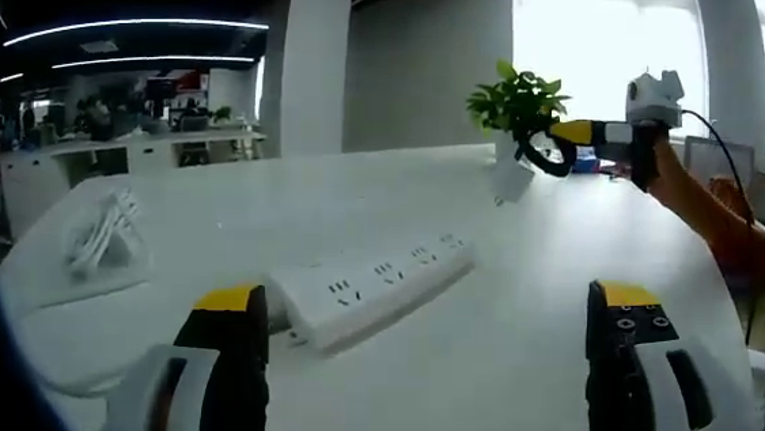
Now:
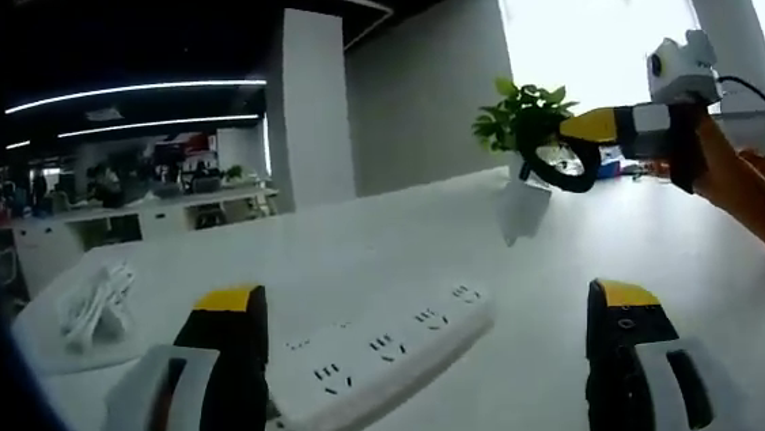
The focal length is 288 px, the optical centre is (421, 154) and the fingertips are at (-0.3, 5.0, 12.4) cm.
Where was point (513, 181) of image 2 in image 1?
[502, 159]
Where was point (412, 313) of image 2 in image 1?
[407, 249]
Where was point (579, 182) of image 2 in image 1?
[559, 169]
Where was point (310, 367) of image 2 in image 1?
[325, 283]
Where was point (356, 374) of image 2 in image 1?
[363, 290]
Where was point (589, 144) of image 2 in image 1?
[568, 142]
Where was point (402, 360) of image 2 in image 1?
[401, 285]
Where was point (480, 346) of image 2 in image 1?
[460, 283]
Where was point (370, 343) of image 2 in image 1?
[374, 267]
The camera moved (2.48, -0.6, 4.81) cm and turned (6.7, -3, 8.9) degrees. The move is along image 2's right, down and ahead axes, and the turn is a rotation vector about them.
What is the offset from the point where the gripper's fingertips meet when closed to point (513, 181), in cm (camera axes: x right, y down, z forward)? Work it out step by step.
Same point in image 1: (502, 159)
Lens distortion: small
Corrected for the turn = (502, 159) rotated by (-6.7, 3, -8.9) degrees = (522, 179)
Shift in x = 522 − 513 = 9 px, too small to triangulate
Depth by eye ≈ 24.9 cm
Right of the camera ≈ 8.3 cm
Down from the camera ≈ 2.5 cm
From the fingertips = (right, down, depth) − fingertips = (8.3, 2.5, 24.9) − (-0.3, 5.0, 12.4) = (8.6, -2.5, 12.5) cm
Between the fingers? no
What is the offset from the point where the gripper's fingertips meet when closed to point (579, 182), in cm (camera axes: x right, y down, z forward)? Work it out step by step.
Same point in image 1: (559, 169)
Lens distortion: too large to triangulate
Depth by eye ≈ 23.5 cm
Right of the camera ≈ 14.5 cm
Down from the camera ≈ 2.6 cm
From the fingertips = (right, down, depth) − fingertips = (14.5, 2.6, 23.5) − (-0.3, 5.0, 12.4) = (14.8, -2.4, 11.1) cm
Between the fingers? no
